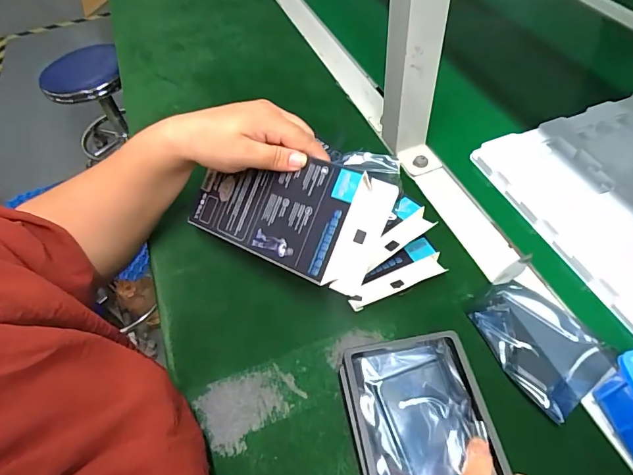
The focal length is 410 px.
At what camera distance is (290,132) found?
1.117 feet

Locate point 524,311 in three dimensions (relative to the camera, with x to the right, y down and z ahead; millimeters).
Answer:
(182, 65, 360)

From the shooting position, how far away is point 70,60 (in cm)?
139.7

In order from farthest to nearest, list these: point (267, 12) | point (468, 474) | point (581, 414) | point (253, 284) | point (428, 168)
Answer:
1. point (267, 12)
2. point (428, 168)
3. point (253, 284)
4. point (581, 414)
5. point (468, 474)

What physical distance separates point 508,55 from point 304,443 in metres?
0.598

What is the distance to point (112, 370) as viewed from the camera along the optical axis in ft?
0.884

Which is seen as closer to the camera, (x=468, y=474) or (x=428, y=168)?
(x=468, y=474)

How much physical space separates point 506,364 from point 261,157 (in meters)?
0.259

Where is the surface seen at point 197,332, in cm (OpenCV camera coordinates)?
(-10.8, 8.6, 37.3)

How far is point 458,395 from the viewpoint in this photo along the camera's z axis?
29.6 cm

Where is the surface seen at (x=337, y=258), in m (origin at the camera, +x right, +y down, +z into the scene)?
(0.017, 0.016, 0.322)

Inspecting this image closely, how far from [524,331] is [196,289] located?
29.8 cm

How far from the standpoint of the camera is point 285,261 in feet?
1.112

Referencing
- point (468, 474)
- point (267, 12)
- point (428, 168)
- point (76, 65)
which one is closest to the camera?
point (468, 474)

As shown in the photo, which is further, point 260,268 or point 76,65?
point 76,65

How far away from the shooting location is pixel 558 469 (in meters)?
0.300

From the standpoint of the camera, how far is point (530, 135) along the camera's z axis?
1.591 ft

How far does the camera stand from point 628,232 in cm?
39.8

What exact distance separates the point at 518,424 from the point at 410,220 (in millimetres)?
187

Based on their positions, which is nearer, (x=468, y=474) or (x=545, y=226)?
(x=468, y=474)

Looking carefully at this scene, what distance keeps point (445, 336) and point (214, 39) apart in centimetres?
62.7

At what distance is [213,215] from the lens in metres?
0.390

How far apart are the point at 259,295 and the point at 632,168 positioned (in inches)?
16.59
